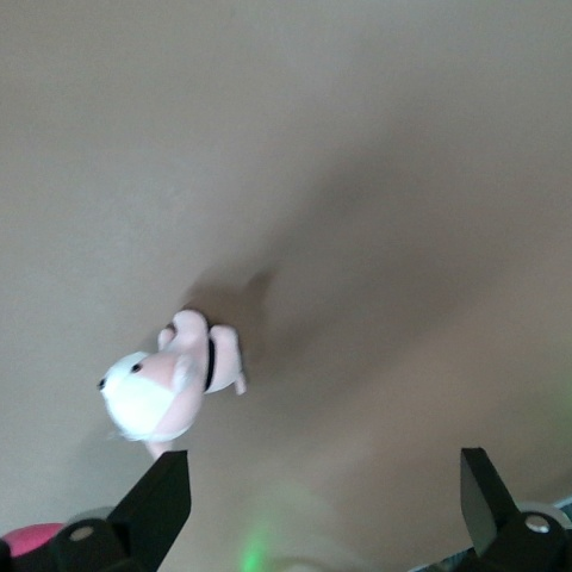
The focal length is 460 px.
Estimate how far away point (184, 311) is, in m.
0.628
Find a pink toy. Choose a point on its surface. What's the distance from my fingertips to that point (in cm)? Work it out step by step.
Where the fingertips would meet: pixel (325, 455), depth ~ 16.4 cm
Pink toy: pixel (153, 393), depth ~ 52.6 cm
Ahead = object depth - fingertip depth = 52.6 - 16.4 = 36.2 cm
Right of the fingertips ~ -22.1 cm
Down from the fingertips ~ 6.2 cm
Total distance = sqrt(ahead**2 + right**2 + down**2) = sqrt(36.2**2 + (-22.1)**2 + 6.2**2) = 42.9 cm
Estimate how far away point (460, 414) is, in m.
0.728
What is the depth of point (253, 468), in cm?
83.6
